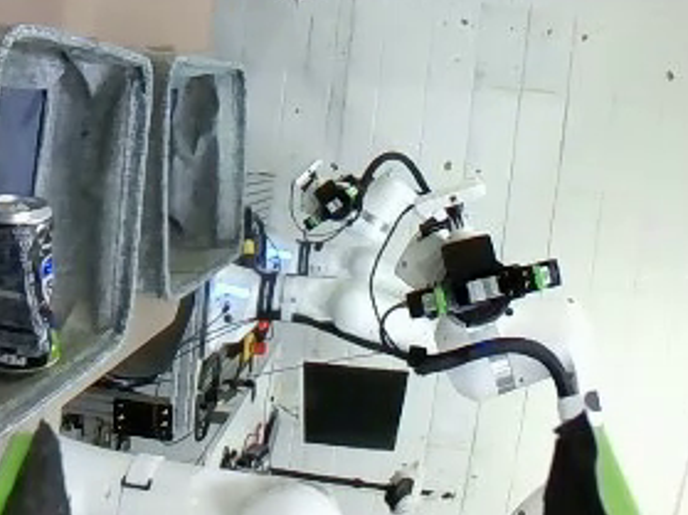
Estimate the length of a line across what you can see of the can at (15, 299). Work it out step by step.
True size ≈ 11.8 cm
Opposite edges: (10, 195), (20, 372)
Size in the image = √((20 - 10)² + (372 - 195)²) = 177 px
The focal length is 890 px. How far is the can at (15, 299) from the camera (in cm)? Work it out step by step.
Distance from the camera = focal length · true size / size in the image = 890 · 11.8 / 177 = 59.3 cm
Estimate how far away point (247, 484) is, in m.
0.967
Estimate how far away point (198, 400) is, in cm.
218.8
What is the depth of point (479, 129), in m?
3.796
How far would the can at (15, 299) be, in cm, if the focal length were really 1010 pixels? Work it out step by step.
Distance from the camera = focal length · true size / size in the image = 1010 · 11.8 / 177 = 67.3 cm
